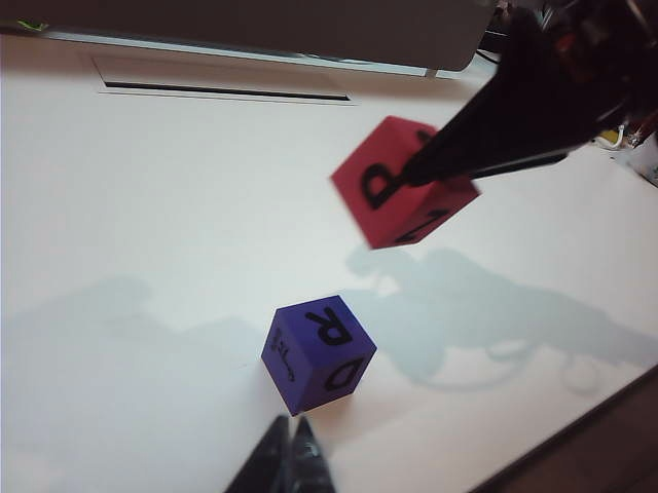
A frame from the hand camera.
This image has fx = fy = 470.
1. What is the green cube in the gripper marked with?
The held cube is red, with black markings.
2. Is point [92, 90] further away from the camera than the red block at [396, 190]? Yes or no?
yes
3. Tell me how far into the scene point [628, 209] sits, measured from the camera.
around 80.7 cm
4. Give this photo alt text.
A dark robotic gripper holds a lettered cube above another lettered cube on a white table.
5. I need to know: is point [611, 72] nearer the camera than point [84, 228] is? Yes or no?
yes
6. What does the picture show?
A dark gripper holds a red block over a white surface, where a purple block with black letters rests.
